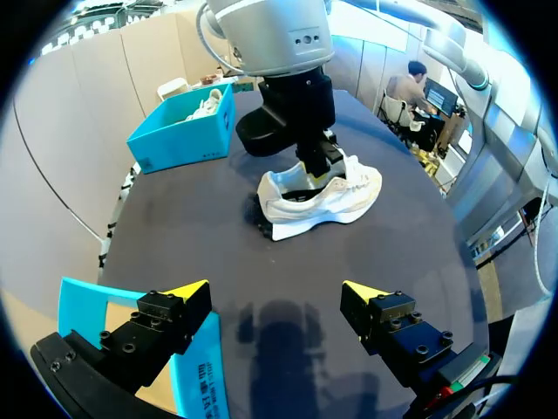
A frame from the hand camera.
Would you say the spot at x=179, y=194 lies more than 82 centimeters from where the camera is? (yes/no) no
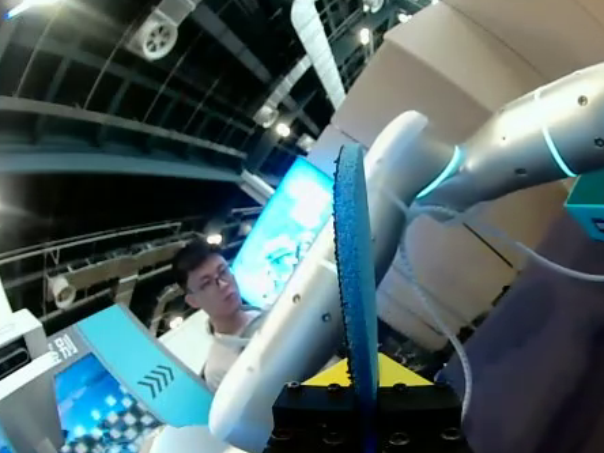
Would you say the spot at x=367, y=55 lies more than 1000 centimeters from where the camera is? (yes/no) no
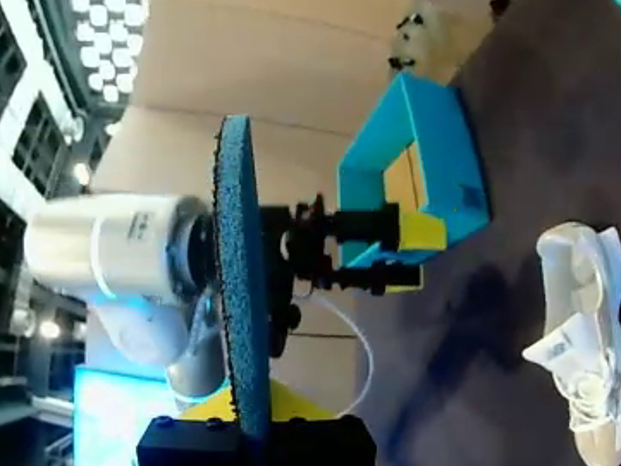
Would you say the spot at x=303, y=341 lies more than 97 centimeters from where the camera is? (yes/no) yes
